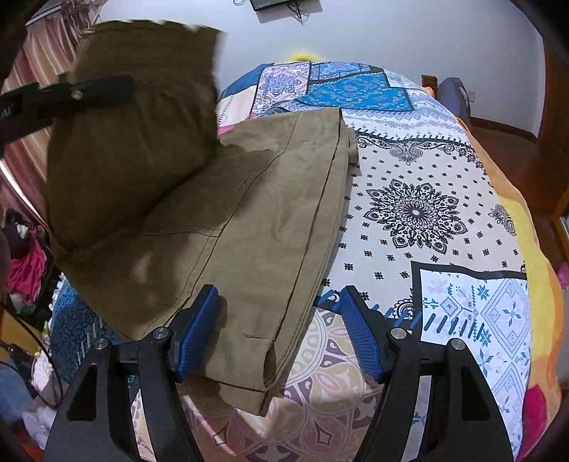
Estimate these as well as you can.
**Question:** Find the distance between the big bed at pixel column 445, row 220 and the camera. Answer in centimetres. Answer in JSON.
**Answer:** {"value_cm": 16.2}

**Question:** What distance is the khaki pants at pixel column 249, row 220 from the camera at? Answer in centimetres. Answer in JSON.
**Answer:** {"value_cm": 14.7}

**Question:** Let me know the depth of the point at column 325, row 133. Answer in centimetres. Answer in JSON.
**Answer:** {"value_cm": 23.6}

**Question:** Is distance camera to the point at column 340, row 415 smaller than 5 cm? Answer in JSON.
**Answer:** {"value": false}

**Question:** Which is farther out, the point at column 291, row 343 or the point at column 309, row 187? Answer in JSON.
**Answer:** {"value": "point at column 309, row 187"}

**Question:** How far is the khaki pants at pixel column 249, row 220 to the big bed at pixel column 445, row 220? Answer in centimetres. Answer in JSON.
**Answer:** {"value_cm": 17.5}

